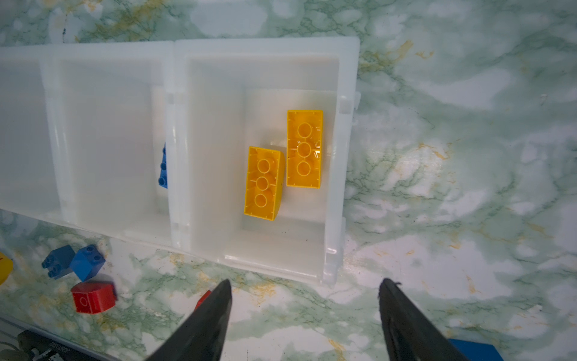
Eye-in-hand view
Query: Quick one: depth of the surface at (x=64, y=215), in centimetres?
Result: ~18.1 centimetres
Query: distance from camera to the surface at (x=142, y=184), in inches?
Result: ~9.2 inches
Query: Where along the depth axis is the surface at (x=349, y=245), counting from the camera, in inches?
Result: ~8.2 inches
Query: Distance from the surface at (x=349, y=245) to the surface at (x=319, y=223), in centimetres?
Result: ~3.7 centimetres
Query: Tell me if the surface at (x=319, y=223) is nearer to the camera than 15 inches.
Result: Yes
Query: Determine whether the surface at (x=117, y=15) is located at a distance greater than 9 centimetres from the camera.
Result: Yes
